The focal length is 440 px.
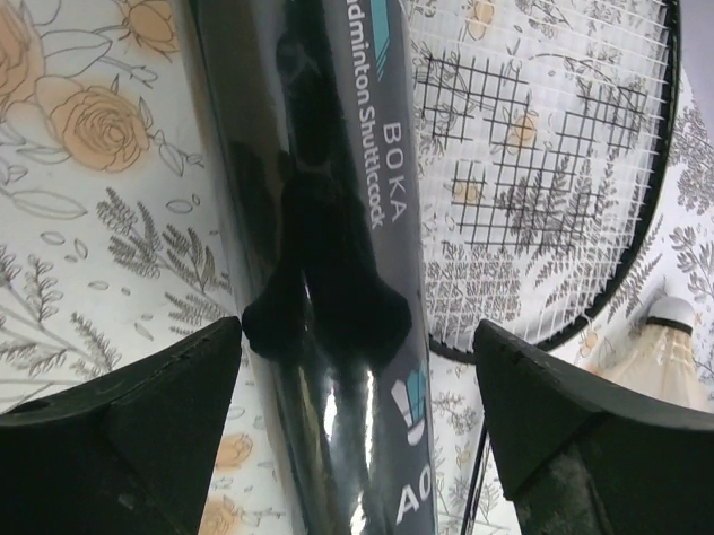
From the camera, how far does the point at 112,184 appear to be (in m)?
0.152

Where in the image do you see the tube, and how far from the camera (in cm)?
(324, 222), 12.0 cm

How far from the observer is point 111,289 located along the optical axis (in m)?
0.160

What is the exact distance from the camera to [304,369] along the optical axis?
0.444 feet

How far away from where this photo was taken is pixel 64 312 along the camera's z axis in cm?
15.6

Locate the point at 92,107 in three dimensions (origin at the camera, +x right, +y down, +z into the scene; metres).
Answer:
(-0.087, -0.052, 0.144)

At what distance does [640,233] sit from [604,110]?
0.276ft

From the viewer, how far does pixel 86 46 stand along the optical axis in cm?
13.9

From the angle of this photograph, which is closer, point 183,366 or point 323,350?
point 183,366

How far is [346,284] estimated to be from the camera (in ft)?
0.416

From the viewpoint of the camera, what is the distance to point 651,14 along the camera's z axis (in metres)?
0.232

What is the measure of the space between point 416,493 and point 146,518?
0.353 ft

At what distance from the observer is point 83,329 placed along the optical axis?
160mm

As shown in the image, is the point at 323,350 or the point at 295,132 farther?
the point at 323,350

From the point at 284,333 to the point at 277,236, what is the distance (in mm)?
30

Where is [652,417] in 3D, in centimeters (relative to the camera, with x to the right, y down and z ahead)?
(4.7, 2.4, 6.9)

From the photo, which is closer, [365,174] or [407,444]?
[365,174]

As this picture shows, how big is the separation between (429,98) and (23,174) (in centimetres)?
15.5
